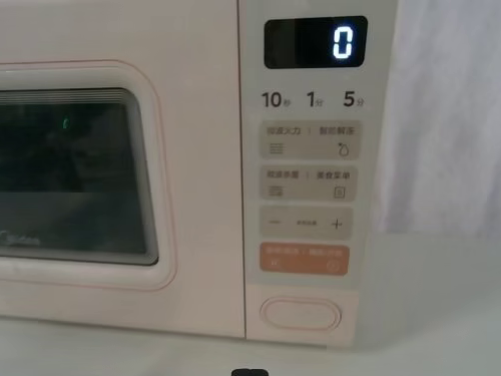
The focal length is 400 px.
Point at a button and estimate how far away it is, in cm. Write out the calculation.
Position in the image: (301, 314)
Edge pixels: (261, 312), (340, 316)
Apparent span = √((340 − 261)² + (316 − 312)²) = 79 px
Actual span ≈ 5.7 cm
Depth = focal length × actual span / apparent span = 400 × 5.7 / 79 = 28.9 cm
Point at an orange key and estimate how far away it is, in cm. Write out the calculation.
Position in the image: (306, 259)
Edge pixels: (259, 256), (348, 261)
Apparent span = √((348 − 259)² + (261 − 256)²) = 89 px
Actual span ≈ 5.9 cm
Depth = focal length × actual span / apparent span = 400 × 5.9 / 89 = 26.5 cm
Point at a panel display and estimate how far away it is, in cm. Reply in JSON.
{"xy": [341, 42], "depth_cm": 20.3}
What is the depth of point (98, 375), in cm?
29.4
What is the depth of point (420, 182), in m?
0.543
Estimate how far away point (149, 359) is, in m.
0.307
